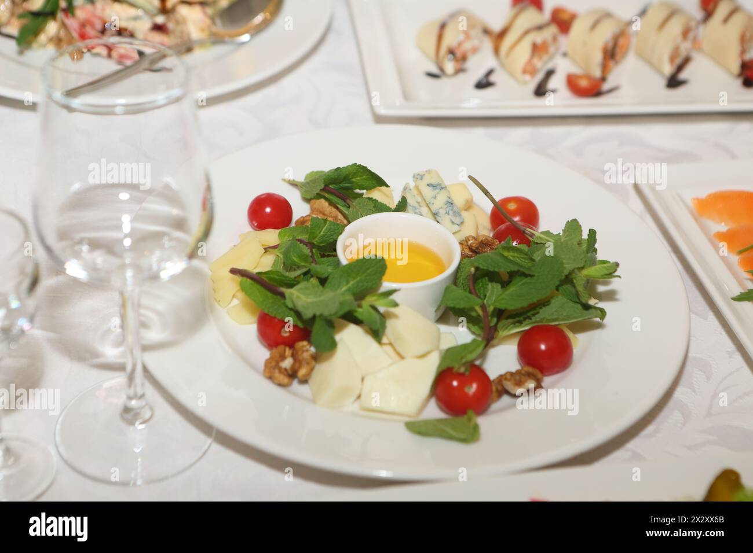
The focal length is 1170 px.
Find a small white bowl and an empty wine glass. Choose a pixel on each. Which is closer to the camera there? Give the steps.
Small white bowl: pixel (413, 233), depth ≈ 66.2 cm
Empty wine glass: pixel (123, 237), depth ≈ 51.4 cm
Compare the depths: 51.4 < 66.2
Closer: empty wine glass
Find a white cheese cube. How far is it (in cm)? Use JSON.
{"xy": [401, 386], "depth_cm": 57.1}
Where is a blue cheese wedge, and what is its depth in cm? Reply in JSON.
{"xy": [439, 199], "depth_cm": 67.4}
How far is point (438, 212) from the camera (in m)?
0.673
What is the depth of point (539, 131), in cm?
82.1
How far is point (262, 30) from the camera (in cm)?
86.5
